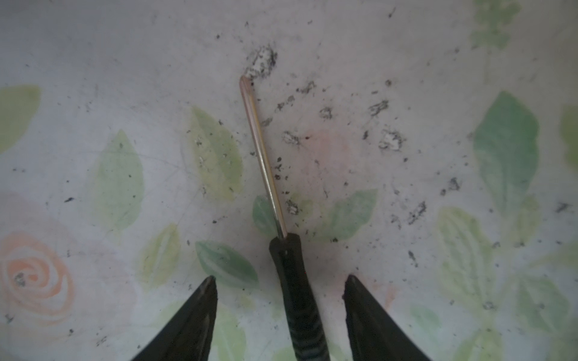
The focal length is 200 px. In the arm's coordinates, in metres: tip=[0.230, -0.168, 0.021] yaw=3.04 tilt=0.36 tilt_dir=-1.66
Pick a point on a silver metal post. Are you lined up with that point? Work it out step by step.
Silver metal post: pixel (243, 83)
Going straight down, the gripper lands at: (281, 283)
Error right in the picture ≈ -0.016 m
Error up in the picture ≈ 0.090 m
Picture right, in the arm's axes = (cos(yaw), sin(yaw)) = (cos(3.04), sin(3.04)) = (-0.995, 0.101)
Picture up, in the arm's axes = (-sin(yaw), cos(yaw)) = (-0.101, -0.995)
Move = error right × picture right + error up × picture up = -0.016 × (-0.995, 0.101) + 0.090 × (-0.101, -0.995) = (0.007, -0.091) m
Goal = tip + move = (0.230, -0.168) + (0.007, -0.091) = (0.237, -0.259) m
Length of the move = √(0.007² + (-0.091)²) = 0.091 m
Lined up (within 0.02 m)? 0.091 ≥ 0.02, so no
